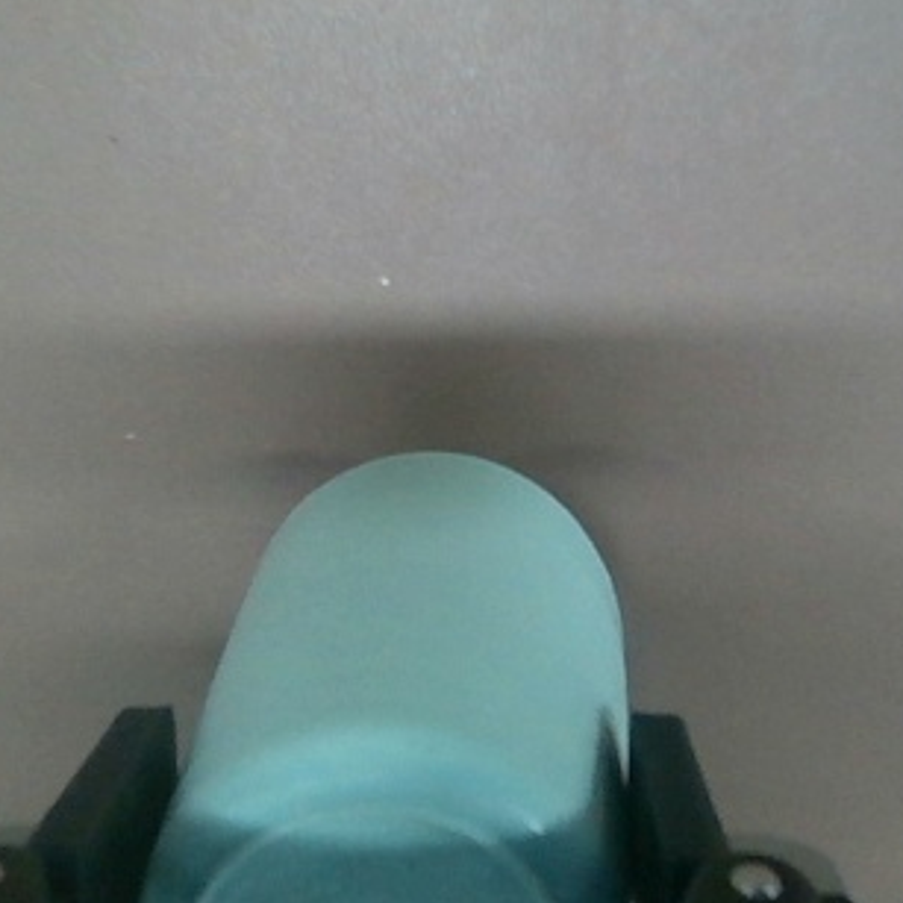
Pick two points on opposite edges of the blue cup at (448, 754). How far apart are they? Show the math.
Physical size ≈ 5.3 cm
Opposite edges: (192, 754), (625, 754)
Size in pixels = 625 − 192 = 433 px
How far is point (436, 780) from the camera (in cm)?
11.8
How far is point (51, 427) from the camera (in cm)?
22.3
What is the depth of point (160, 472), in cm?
22.4
